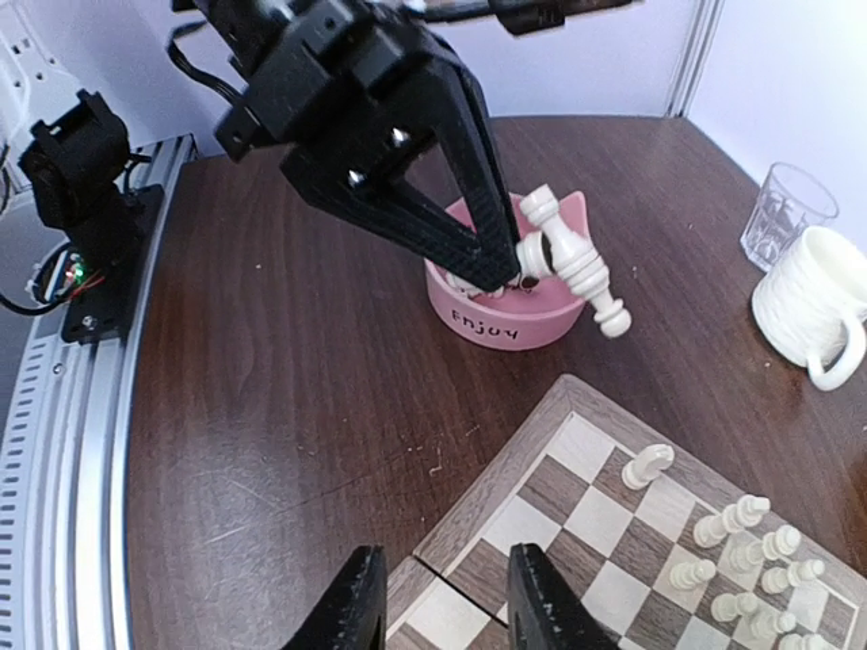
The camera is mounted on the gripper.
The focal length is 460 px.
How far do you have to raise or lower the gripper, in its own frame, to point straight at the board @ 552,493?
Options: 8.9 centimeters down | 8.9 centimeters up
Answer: 8.9 centimeters down
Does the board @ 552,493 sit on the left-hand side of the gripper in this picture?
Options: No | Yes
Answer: No
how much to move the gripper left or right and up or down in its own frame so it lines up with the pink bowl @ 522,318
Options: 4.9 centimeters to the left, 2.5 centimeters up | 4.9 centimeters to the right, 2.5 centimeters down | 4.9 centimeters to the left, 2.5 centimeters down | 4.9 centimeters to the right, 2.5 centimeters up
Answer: 4.9 centimeters to the right, 2.5 centimeters down
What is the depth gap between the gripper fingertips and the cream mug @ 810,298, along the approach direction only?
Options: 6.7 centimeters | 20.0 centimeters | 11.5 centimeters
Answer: 20.0 centimeters
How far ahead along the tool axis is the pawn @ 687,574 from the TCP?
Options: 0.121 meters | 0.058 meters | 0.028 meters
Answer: 0.058 meters
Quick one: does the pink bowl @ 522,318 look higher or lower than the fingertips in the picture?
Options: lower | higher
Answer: higher
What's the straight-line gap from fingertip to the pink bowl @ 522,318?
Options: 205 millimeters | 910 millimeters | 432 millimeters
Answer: 205 millimeters
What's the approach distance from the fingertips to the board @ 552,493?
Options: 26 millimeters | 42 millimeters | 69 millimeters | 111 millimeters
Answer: 111 millimeters
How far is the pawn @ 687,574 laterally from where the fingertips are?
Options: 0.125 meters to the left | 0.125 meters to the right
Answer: 0.125 meters to the right
